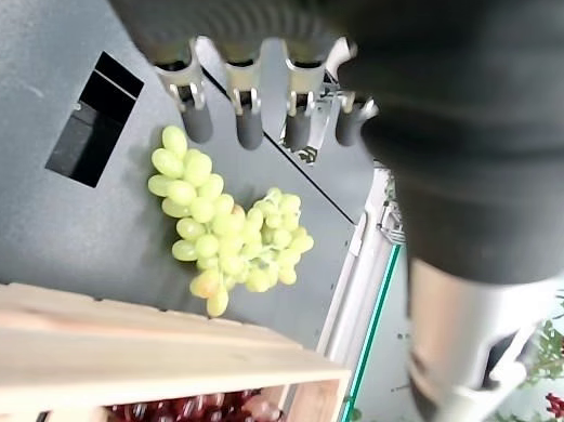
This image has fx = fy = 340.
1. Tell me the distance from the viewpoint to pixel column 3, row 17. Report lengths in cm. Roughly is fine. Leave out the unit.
21
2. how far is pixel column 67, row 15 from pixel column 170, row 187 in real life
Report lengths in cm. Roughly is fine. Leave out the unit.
13
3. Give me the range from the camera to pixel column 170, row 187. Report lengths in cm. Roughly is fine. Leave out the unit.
28
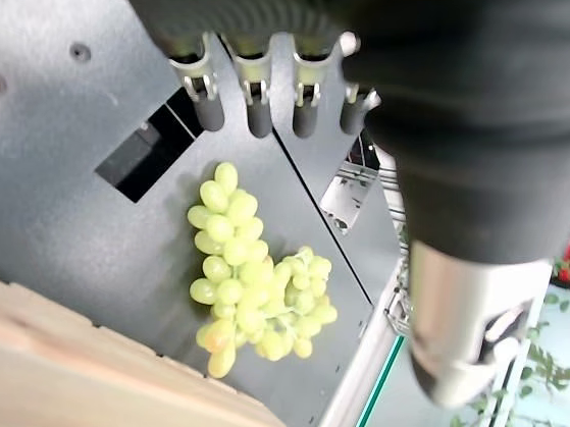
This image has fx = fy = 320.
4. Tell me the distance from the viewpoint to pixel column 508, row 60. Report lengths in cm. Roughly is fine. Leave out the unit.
4
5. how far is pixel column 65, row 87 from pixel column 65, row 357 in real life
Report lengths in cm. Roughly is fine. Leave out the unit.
15
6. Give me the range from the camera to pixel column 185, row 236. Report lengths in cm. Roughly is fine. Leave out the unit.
27
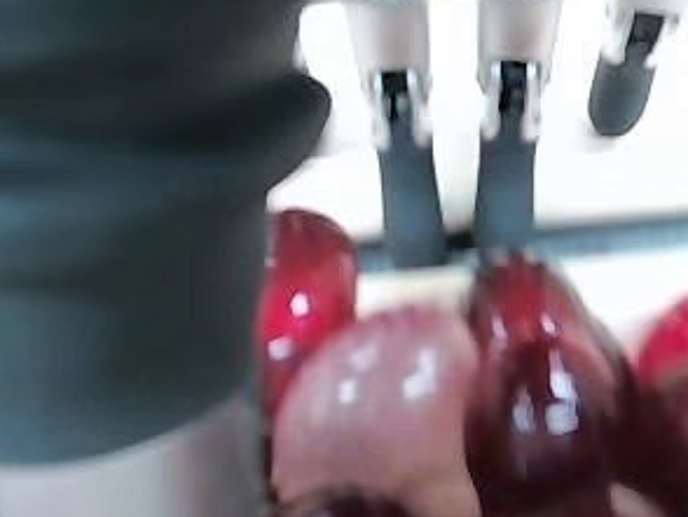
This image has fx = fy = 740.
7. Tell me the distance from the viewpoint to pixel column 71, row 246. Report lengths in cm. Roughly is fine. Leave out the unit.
5
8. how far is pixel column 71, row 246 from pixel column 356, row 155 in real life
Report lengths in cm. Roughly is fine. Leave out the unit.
12
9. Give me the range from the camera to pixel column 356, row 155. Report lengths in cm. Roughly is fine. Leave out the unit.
17
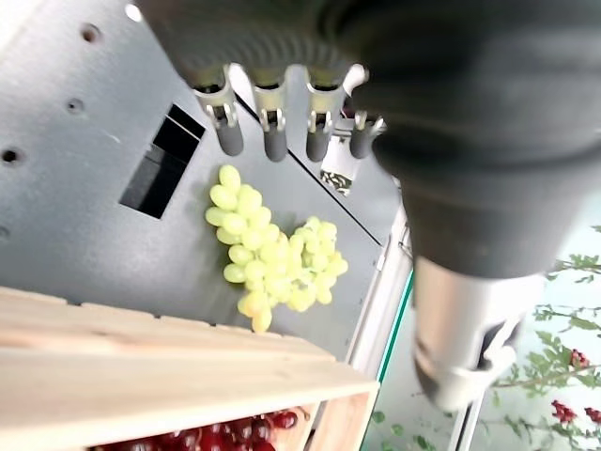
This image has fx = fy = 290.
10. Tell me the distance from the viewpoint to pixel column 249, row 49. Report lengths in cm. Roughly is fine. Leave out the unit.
8
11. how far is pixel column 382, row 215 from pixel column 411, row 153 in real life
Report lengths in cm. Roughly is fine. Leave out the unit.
56
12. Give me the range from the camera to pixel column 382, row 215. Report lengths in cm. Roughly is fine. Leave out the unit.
60
